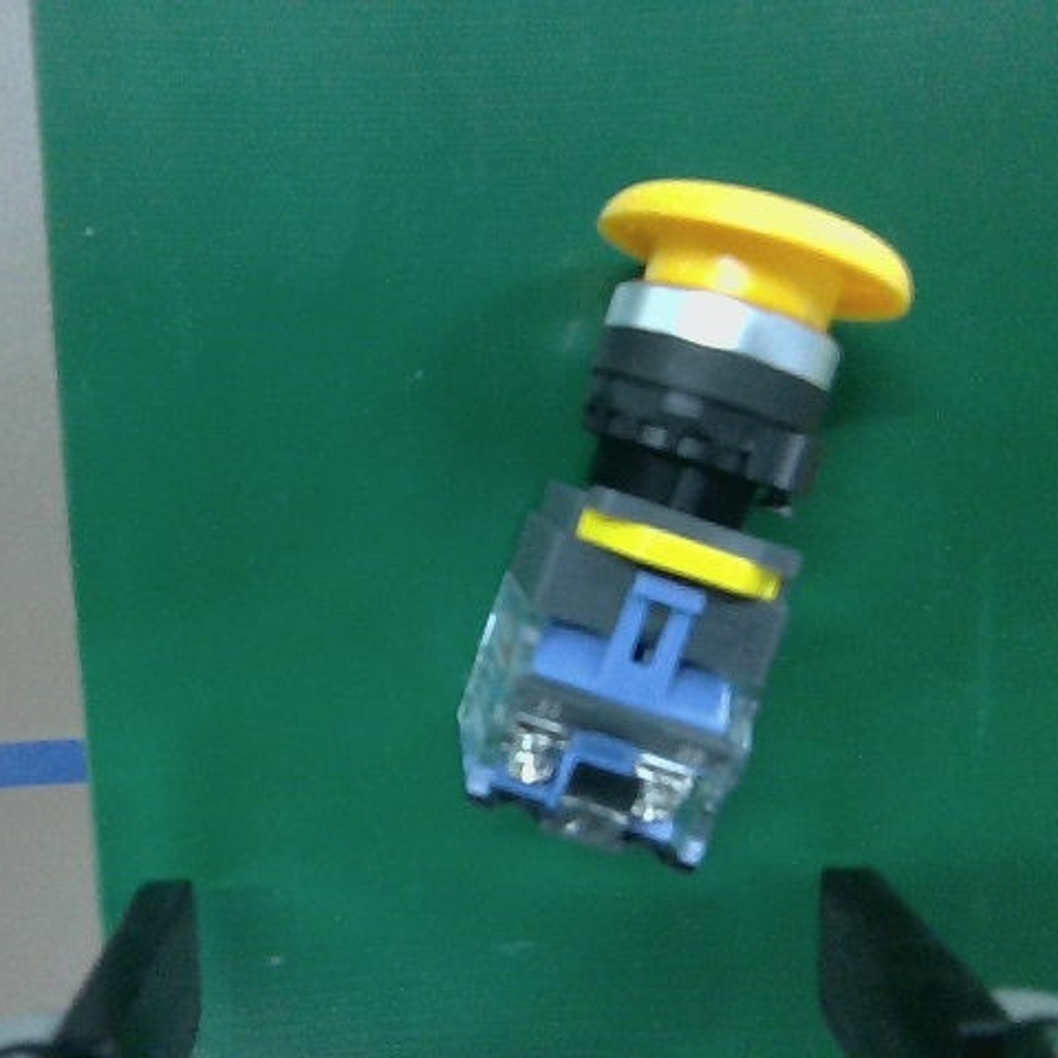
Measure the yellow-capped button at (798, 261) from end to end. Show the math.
Real size ≈ 3.8 cm
Opposite edges: (606, 207), (912, 294)
Size in the image = √((912 − 606)² + (294 − 207)²) = 318 px
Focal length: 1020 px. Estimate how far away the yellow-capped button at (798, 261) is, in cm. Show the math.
Distance = focal length × real size ÷ size in the image = 1020 × 3.8 ÷ 318 = 12.2 cm
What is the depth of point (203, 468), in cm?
14.5
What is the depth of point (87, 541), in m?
0.145
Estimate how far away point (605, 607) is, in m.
0.121
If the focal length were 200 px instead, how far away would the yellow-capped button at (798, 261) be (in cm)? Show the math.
Distance = focal length × real size ÷ size in the image = 200 × 3.8 ÷ 318 = 2.4 cm
